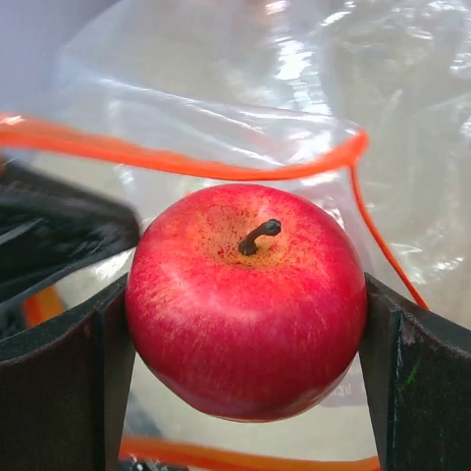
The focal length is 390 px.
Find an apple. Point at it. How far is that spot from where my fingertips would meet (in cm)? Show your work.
Where the fingertips would meet: at (248, 281), depth ≈ 15.0 cm
Apple: at (245, 285), depth ≈ 10.4 cm
Forward = object depth − fingertip depth = 10.4 − 15.0 = -4.6 cm
Right of the fingertips ≈ 0.0 cm
Down from the fingertips ≈ -0.4 cm
Distance = √(forward² + right² + down²) = √((-4.6)² + 0.0² + (-0.4)²) = 4.6 cm
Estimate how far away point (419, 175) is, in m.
0.327
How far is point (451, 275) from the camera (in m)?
0.297
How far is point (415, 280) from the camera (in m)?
0.307
